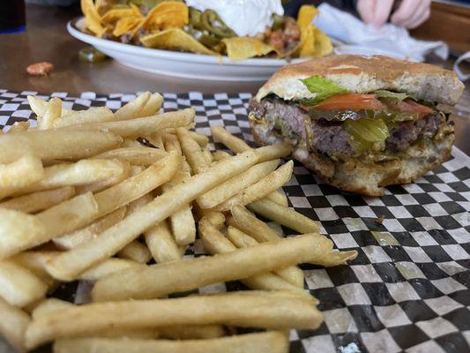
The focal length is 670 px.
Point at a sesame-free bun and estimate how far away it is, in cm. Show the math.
Pixel: (367, 78)
Endpoints: (273, 76), (462, 83)
Size in the image = √((462 − 273)² + (83 − 76)²) = 189 px
True size ≈ 11.7 cm
Depth = focal length × true size / size in the image = 670 × 11.7 / 189 = 41.5 cm
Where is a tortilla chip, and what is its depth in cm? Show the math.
Pixel: (175, 41)
Endpoints: (141, 37), (216, 53)
Size in the image = √((216 − 141)² + (53 − 37)²) = 77 px
True size ≈ 6.1 cm
Depth = focal length × true size / size in the image = 670 × 6.1 / 77 = 53.1 cm
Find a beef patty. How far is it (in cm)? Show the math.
Pixel: (334, 131)
Endpoints: (251, 113), (431, 136)
Size in the image = √((431 − 251)² + (136 − 113)²) = 181 px
True size ≈ 11.1 cm
Depth = focal length × true size / size in the image = 670 × 11.1 / 181 = 41.1 cm
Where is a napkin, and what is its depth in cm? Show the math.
Pixel: (374, 36)
Endpoints: (314, 20), (446, 56)
Size in the image = √((446 − 314)² + (56 − 20)²) = 137 px
True size ≈ 14.3 cm
Depth = focal length × true size / size in the image = 670 × 14.3 / 137 = 69.9 cm
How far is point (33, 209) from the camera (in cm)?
30.9
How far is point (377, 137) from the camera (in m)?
0.393
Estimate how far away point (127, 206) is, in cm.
32.9
